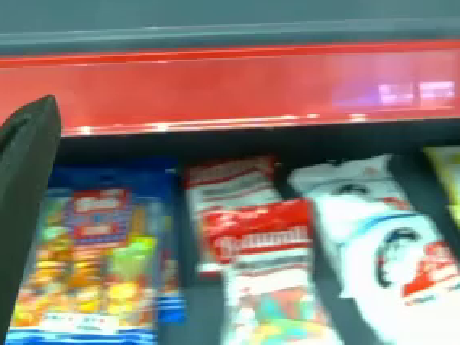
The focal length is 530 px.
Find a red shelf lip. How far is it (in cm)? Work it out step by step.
Position in the image: (129, 92)
Opposite edges: (227, 48), (230, 127)
Size in pixels = sqrt((230 - 227)^2 + (127 - 48)^2) = 79 px
True size: about 3.5 cm
Distance from the camera = focal length * true size / size in pixels = 530 * 3.5 / 79 = 23.5 cm
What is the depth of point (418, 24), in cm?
23.6
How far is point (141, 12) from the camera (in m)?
0.246
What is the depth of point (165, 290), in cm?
51.2
